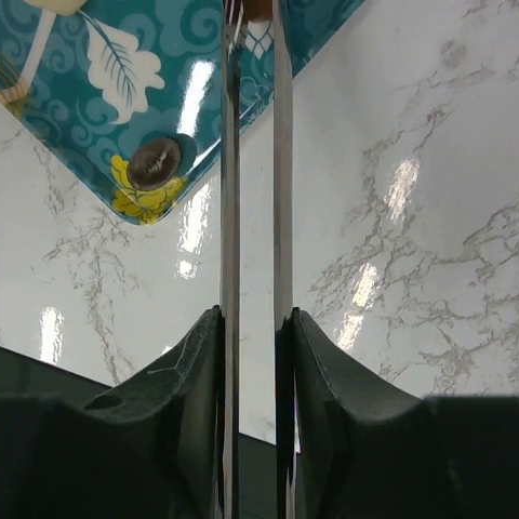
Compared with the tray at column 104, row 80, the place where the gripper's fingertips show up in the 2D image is lower.
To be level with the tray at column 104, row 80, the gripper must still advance 16.0 centimeters.
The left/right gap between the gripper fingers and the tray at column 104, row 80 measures 8.9 centimeters left.
